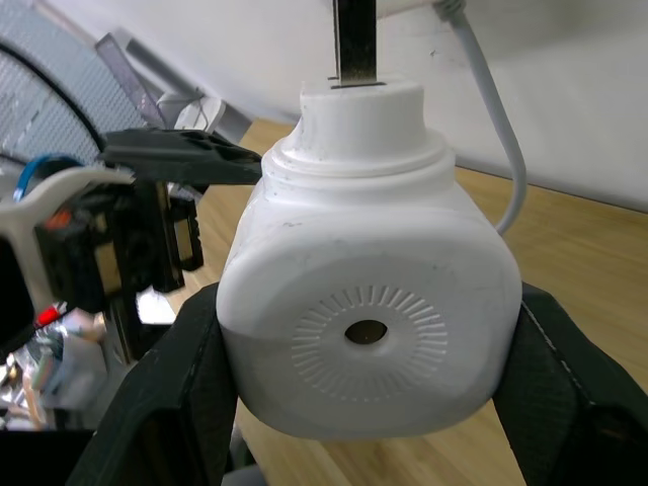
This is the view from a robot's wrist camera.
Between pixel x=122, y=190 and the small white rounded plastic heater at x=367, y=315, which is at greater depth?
pixel x=122, y=190
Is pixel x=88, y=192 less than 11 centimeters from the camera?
no
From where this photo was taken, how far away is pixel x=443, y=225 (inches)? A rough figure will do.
3 inches
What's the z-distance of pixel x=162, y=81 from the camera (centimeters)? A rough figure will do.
98 centimeters
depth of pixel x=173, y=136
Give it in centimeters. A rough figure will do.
16 centimeters
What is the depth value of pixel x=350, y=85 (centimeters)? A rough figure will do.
7 centimeters
